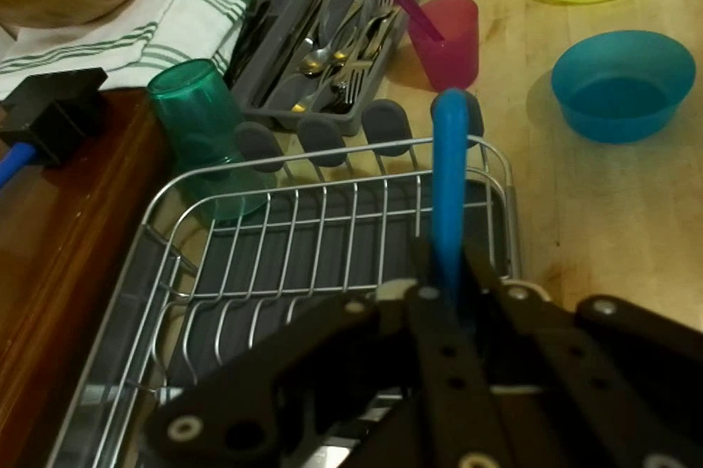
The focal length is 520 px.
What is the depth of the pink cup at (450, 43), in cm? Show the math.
Actual span ≈ 7.1 cm
Edges: (412, 43), (477, 43)
Apparent span = 477 - 412 = 65 px
Distance = focal length × actual span / apparent span = 520 × 7.1 / 65 = 56.8 cm
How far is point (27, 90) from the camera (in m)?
0.493
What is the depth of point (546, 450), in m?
0.082
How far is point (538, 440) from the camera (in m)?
0.084
